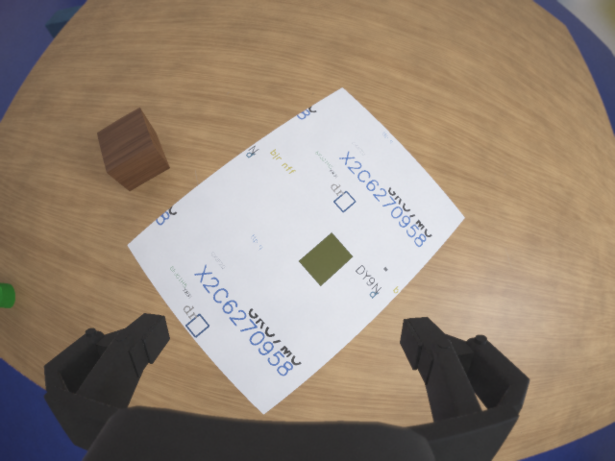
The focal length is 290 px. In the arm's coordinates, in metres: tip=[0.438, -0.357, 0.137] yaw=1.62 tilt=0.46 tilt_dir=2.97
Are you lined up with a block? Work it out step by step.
Block: pixel (132, 150)
Going straight down, the gripper lands at: (276, 312)
Gap right in the image ≈ -0.136 m
Gap up in the image ≈ 0.135 m
Image right, in the arm's axes = (cos(yaw), sin(yaw)) = (cos(1.62), sin(1.62)) = (-0.049, 0.999)
Image up, in the arm's axes = (-sin(yaw), cos(yaw)) = (-0.999, -0.049)
Move = gap right * image right + gap up * image up = -0.136 * (-0.049, 0.999) + 0.135 * (-0.999, -0.049) = (-0.128, -0.142) m
Target = tip + move = (0.438, -0.357) + (-0.128, -0.142) = (0.310, -0.499) m
Length of the move = sqrt((-0.128)^2 + (-0.142)^2) = 0.191 m
Lined up (within 0.02 m)? 0.191 >= 0.02, so no
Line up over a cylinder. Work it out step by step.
Cylinder: pixel (7, 296)
Going straight down, the gripper lands at: (276, 312)
Gap right in the image ≈ -0.323 m
Gap up in the image ≈ -0.014 m (as if seen from straight overhead; perspective puts the point's pixel above the landing spot)
Image right, in the arm's axes = (cos(yaw), sin(yaw)) = (cos(1.62), sin(1.62)) = (-0.049, 0.999)
Image up, in the arm's axes = (-sin(yaw), cos(yaw)) = (-0.999, -0.049)
Move = gap right * image right + gap up * image up = -0.323 * (-0.049, 0.999) + (-0.014) * (-0.999, -0.049) = (0.030, -0.322) m
Target = tip + move = (0.438, -0.357) + (0.030, -0.322) = (0.468, -0.679) m
Length of the move = sqrt(0.030^2 + (-0.322)^2) = 0.323 m
Lined up to begin with (within 0.02 m)? 0.323 >= 0.02, so no
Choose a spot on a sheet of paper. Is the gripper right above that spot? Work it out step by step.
Sheet of paper: pixel (296, 246)
Going straight down, the gripper lands at: (276, 312)
Gap right in the image ≈ 0.018 m
Gap up in the image ≈ 0.061 m
Image right, in the arm's axes = (cos(yaw), sin(yaw)) = (cos(1.62), sin(1.62)) = (-0.049, 0.999)
Image up, in the arm's axes = (-sin(yaw), cos(yaw)) = (-0.999, -0.049)
Move = gap right * image right + gap up * image up = 0.018 * (-0.049, 0.999) + 0.061 * (-0.999, -0.049) = (-0.062, 0.015) m
Target = tip + move = (0.438, -0.357) + (-0.062, 0.015) = (0.376, -0.342) m
Length of the move = sqrt((-0.062)^2 + 0.015^2) = 0.064 m
Lined up (within 0.02 m)? 0.064 >= 0.02, so no
